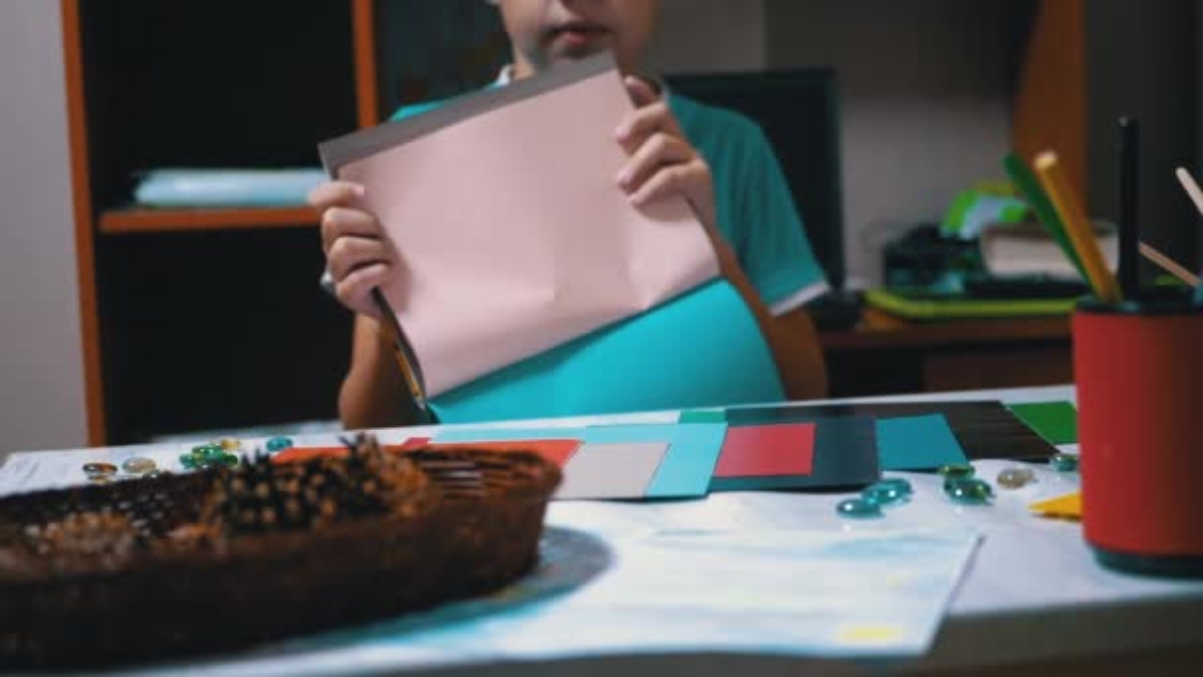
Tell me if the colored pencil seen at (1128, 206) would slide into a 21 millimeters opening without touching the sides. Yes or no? yes
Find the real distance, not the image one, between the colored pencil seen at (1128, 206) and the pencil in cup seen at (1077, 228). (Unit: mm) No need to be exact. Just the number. 45
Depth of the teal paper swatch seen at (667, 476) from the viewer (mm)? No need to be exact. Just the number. 1142
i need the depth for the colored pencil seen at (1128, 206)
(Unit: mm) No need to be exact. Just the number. 953
